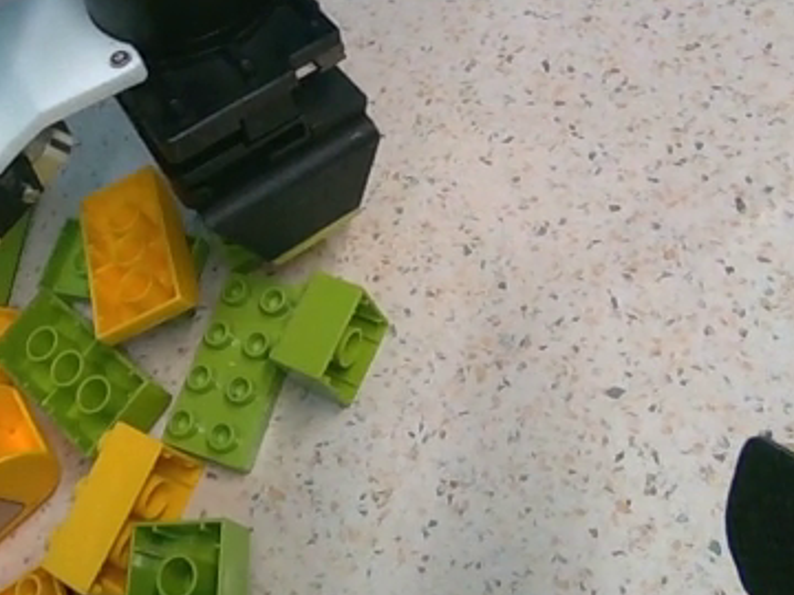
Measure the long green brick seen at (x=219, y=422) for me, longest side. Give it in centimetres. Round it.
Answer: 6
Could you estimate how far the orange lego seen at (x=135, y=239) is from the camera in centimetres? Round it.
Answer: 30
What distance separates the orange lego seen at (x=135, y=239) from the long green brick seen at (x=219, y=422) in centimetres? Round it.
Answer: 7
